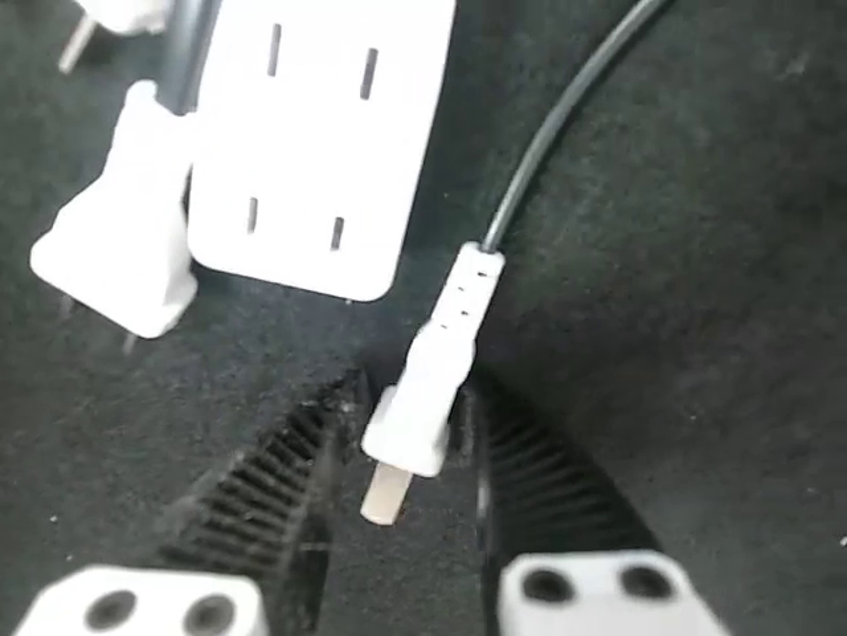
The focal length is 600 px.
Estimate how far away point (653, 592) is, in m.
0.07
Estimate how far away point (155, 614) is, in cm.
7.0
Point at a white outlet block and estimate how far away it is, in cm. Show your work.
Position in the image: (322, 89)
Opposite edges: (198, 106), (423, 154)
Span in the image = √((423 - 198)² + (154 - 106)²) = 230 px
Physical span ≈ 2.9 cm
Distance = focal length × physical span / span in the image = 600 × 2.9 / 230 = 7.6 cm
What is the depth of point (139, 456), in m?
0.13
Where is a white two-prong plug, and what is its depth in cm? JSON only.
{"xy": [406, 431], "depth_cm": 11.2}
